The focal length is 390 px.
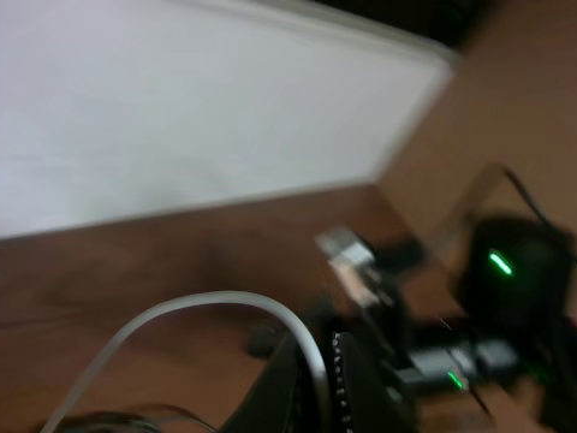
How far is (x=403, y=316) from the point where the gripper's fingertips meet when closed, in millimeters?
172

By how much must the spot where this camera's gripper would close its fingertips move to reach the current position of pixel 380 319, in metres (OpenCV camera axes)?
(0.054, 0.033, 0.156)

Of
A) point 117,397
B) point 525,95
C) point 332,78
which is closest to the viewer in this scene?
point 117,397

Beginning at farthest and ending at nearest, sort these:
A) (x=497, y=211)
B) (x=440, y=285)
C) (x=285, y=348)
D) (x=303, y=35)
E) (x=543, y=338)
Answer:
(x=440, y=285)
(x=497, y=211)
(x=303, y=35)
(x=543, y=338)
(x=285, y=348)

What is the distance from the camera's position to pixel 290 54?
0.578 meters

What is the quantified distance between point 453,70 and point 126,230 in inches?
29.29

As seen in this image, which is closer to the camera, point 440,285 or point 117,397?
point 117,397

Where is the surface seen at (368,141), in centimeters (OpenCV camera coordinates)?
(19.2, -17.9, 92.2)

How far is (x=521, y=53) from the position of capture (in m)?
0.735

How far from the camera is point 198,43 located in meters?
0.483

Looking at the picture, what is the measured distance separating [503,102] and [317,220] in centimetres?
46.2

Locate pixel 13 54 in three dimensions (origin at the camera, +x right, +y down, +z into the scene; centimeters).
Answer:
(-25.8, -15.2, 38.6)

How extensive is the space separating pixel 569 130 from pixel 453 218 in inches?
12.04

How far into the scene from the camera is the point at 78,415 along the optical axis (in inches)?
17.49

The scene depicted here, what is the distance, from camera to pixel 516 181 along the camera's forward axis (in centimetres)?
78.5

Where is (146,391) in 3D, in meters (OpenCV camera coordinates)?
(-0.173, 0.214, 0.488)

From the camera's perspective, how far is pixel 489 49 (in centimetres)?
77.6

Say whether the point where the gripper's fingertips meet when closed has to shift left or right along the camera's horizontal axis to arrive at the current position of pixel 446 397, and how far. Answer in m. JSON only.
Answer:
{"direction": "right", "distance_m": 0.097}

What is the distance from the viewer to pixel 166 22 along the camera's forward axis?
440mm

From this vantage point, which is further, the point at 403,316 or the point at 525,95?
the point at 525,95

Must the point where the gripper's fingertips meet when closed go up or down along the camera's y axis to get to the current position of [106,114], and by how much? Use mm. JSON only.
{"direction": "up", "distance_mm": 157}

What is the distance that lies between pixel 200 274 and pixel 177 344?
4.91 inches

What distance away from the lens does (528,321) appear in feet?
0.778

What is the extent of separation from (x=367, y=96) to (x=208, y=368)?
0.571 m

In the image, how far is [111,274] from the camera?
57.5 cm

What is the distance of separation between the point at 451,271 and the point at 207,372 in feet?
2.209
